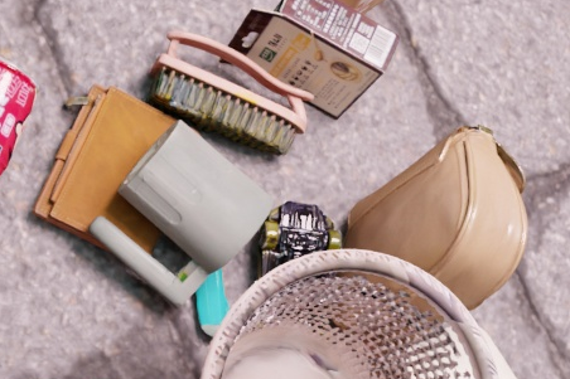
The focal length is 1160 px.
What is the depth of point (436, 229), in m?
0.924
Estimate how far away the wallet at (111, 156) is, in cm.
98.4
